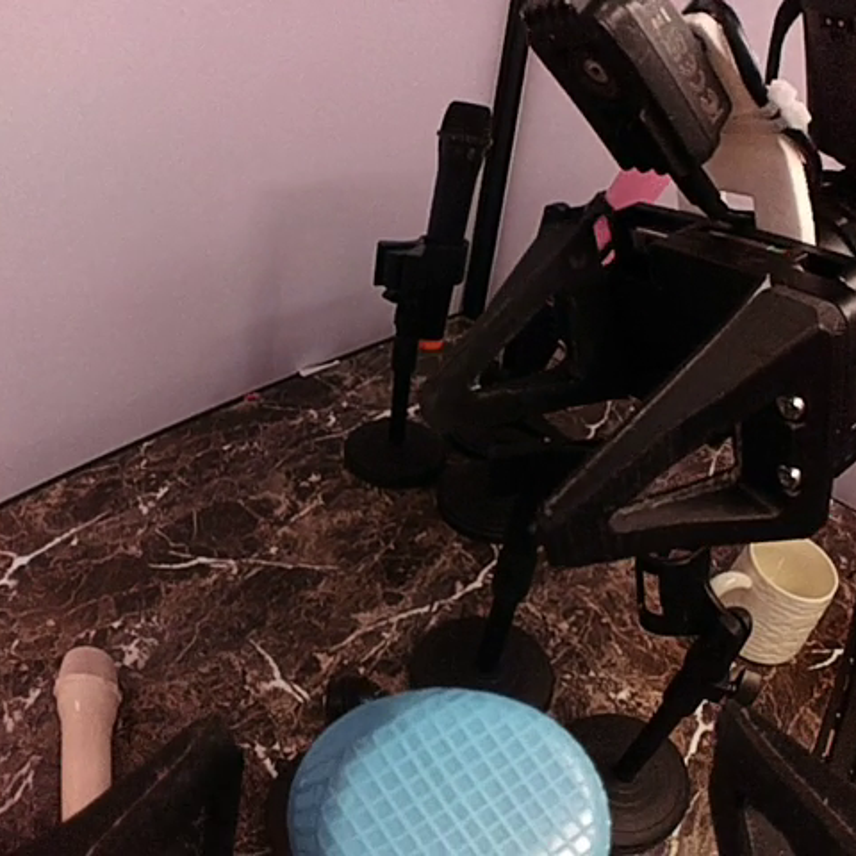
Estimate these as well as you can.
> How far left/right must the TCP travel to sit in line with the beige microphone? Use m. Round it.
0.25 metres to the left
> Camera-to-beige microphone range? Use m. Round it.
~0.33 metres
